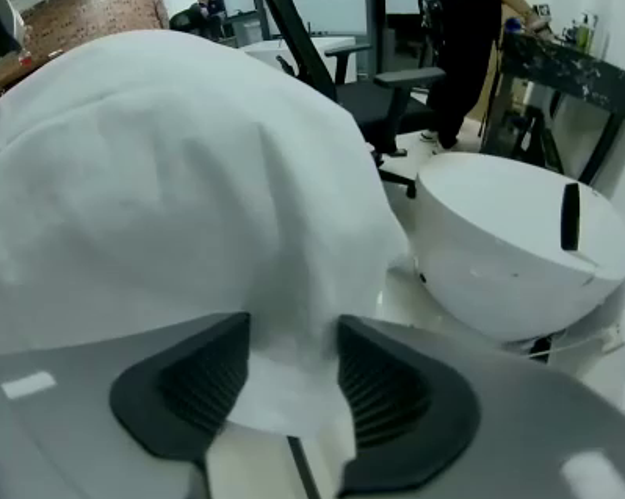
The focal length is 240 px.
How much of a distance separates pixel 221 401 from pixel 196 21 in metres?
2.256

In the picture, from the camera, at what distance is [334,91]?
0.635m

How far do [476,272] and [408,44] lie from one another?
259.9 cm

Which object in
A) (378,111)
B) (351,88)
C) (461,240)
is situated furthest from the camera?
(351,88)

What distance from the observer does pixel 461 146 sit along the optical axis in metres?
1.449

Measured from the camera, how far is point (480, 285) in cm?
58.8

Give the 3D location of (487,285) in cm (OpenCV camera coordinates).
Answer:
(46.7, 11.3, 56.8)

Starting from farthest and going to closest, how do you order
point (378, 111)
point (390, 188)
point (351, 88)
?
point (390, 188), point (351, 88), point (378, 111)

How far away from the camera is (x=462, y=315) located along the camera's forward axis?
75.4cm

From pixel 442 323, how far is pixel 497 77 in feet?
5.346

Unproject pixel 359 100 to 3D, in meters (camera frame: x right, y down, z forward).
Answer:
(0.207, -0.607, 0.843)

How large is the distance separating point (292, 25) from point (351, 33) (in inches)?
94.70

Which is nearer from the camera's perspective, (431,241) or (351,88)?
(431,241)

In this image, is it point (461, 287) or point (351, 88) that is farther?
point (351, 88)

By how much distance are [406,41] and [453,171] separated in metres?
2.333

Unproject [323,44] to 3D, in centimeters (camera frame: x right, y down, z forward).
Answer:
(14.5, -197.7, 175.4)

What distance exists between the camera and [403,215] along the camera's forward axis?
114.8 cm

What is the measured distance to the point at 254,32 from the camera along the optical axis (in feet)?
8.382

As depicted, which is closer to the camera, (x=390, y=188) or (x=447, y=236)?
(x=447, y=236)

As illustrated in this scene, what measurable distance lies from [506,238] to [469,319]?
0.404 metres

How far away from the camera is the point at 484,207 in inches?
20.61

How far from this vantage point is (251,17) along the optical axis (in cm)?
236.8

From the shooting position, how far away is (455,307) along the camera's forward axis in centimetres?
74.8
